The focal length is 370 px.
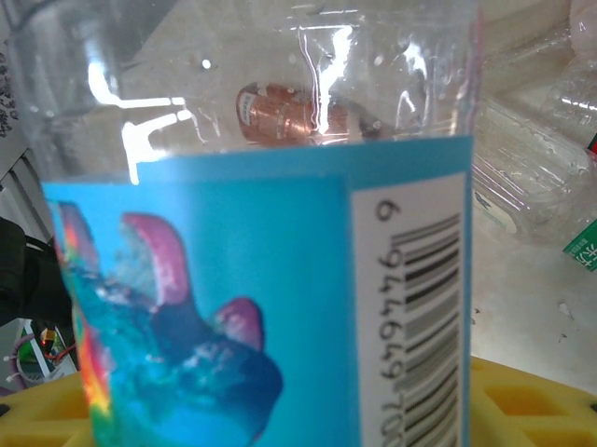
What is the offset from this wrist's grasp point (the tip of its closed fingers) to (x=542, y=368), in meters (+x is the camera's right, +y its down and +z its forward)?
(0.152, 0.053, 0.134)

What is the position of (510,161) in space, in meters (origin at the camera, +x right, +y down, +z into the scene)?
(0.161, -0.050, 0.276)

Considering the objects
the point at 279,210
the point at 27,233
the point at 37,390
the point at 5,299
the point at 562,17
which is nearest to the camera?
the point at 279,210

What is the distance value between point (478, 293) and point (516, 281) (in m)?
0.025

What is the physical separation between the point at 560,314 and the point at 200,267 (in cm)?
26.4

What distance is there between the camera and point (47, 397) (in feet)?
0.218

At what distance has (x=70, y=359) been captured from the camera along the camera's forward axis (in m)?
0.386

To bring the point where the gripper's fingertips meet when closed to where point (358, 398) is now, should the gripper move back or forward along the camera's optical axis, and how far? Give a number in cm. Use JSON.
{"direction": "back", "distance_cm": 4.6}

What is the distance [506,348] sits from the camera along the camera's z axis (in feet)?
0.780

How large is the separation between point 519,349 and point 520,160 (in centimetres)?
13.7

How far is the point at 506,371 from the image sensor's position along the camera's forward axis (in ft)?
0.247

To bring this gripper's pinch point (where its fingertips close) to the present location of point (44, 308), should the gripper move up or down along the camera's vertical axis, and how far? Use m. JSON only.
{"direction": "down", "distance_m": 0.045}

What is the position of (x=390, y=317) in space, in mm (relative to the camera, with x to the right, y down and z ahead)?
(12, 12, 50)

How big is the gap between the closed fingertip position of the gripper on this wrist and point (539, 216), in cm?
23.8

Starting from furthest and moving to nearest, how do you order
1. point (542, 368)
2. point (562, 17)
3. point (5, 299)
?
point (5, 299)
point (562, 17)
point (542, 368)

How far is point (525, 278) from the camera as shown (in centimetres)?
24.7

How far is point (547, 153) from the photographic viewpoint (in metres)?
0.268

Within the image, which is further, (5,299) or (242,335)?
(5,299)

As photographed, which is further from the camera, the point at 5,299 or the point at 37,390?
the point at 5,299

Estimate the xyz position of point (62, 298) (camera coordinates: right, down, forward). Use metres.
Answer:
(-0.242, 0.073, 0.372)

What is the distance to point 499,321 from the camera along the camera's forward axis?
245 millimetres

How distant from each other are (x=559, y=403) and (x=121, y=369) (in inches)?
2.83

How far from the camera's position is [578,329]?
0.226m

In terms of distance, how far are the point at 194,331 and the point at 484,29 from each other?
32.8 cm

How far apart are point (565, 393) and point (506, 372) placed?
10 mm

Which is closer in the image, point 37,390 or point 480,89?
point 37,390

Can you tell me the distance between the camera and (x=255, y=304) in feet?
0.147
